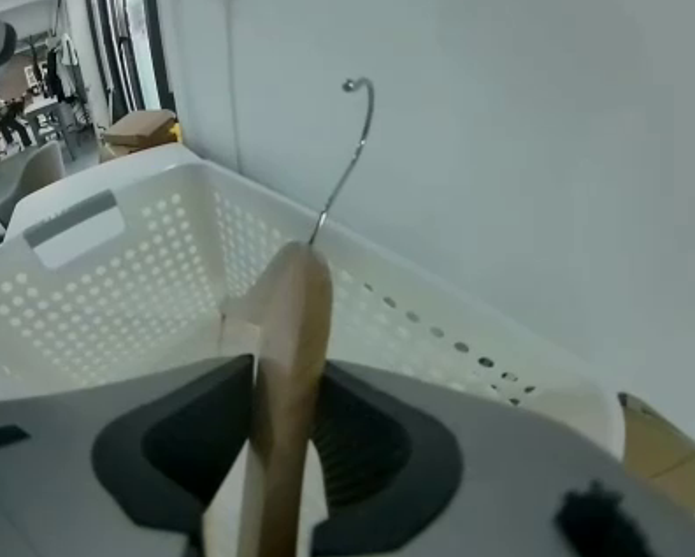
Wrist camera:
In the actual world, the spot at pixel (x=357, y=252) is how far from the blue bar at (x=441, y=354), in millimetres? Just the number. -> no blue bar in view
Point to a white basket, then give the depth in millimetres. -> (x=114, y=285), 195 millimetres
